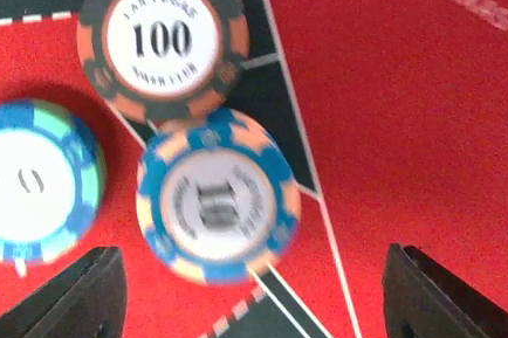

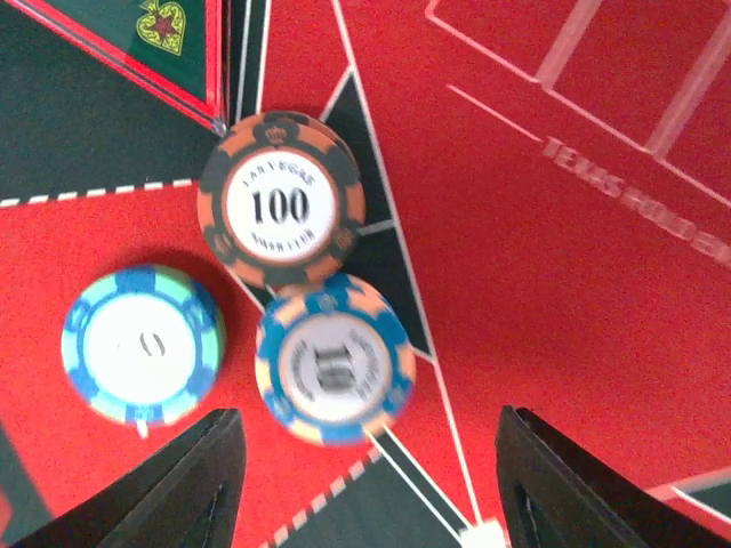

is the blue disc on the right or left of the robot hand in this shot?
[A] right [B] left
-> [B]
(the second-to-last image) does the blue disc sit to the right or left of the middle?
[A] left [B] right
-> [A]
